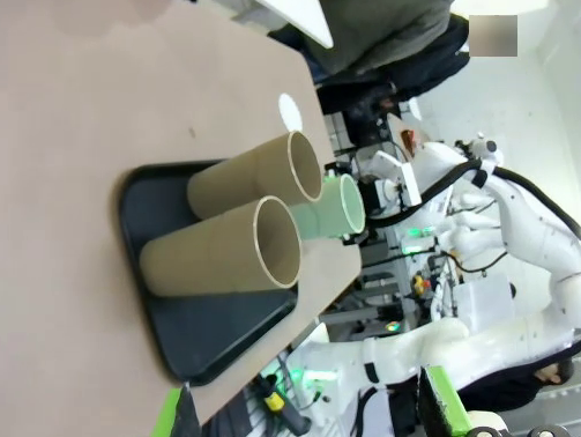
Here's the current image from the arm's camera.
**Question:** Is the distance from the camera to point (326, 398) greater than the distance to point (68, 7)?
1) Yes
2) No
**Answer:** 1)

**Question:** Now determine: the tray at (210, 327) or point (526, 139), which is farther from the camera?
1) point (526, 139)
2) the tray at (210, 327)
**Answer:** 1)

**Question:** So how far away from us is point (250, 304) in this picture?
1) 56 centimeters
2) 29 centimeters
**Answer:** 1)

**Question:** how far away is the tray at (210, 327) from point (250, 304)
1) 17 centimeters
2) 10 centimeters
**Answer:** 2)

